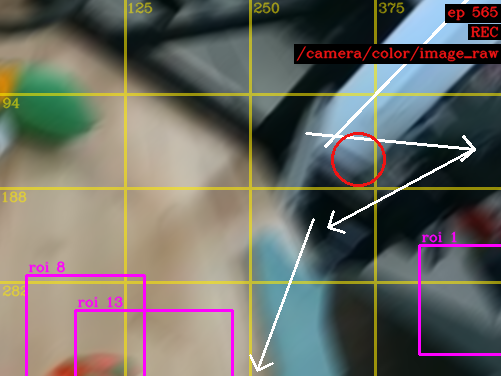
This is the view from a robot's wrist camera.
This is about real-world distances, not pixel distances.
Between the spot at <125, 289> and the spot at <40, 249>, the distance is six centimetres.
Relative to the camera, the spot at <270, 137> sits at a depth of eighty-four centimetres.
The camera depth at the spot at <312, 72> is eighty-two centimetres.
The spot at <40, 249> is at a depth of thirty-eight centimetres.
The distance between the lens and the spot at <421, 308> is nine centimetres.
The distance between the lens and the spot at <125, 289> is forty-two centimetres.
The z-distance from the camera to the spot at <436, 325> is nine centimetres.
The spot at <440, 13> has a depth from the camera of three hundred ninety centimetres.
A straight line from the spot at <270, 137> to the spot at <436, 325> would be seventy-six centimetres long.
